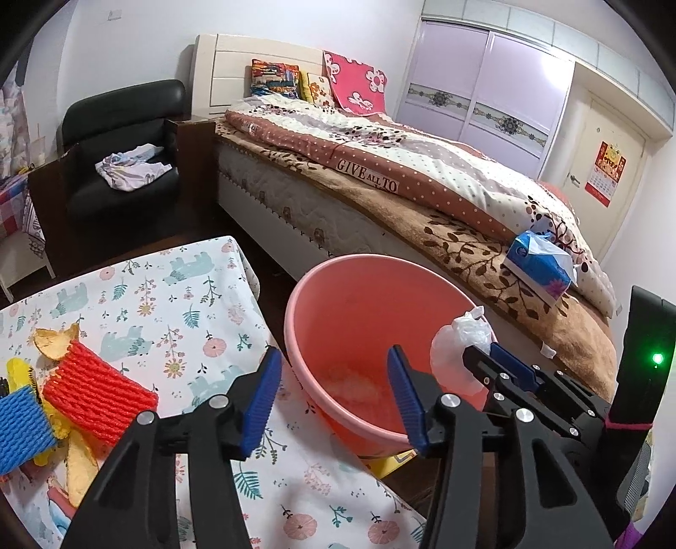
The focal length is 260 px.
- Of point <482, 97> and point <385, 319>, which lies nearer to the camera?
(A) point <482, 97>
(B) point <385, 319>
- (B) point <385, 319>
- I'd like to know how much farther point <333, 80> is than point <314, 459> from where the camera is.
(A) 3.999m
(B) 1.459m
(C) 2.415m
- (B) 1.459m
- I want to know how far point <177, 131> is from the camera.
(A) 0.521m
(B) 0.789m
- (B) 0.789m
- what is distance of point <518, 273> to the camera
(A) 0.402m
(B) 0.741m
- (A) 0.402m
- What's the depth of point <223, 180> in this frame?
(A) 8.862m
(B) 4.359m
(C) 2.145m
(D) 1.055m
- (D) 1.055m
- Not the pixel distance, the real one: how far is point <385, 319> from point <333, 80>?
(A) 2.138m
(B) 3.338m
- (A) 2.138m
